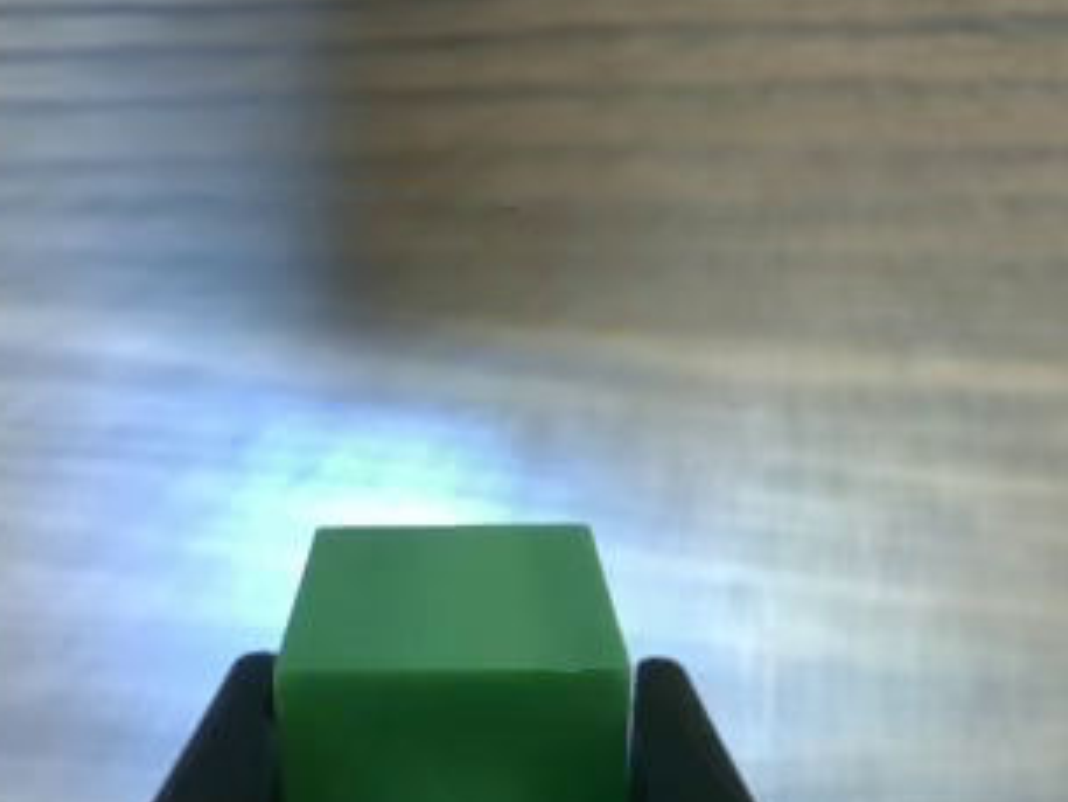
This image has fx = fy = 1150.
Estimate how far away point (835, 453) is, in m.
0.19
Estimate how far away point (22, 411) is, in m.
0.19
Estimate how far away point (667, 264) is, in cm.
18.6
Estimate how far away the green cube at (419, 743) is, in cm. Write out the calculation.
Physical span ~ 2.5 cm
Edge pixels: (282, 745), (625, 741)
Apparent span = sqrt((625 - 282)**2 + (745 - 741)**2) = 343 px
Depth = focal length * physical span / apparent span = 1150 * 2.5 / 343 = 8.4 cm
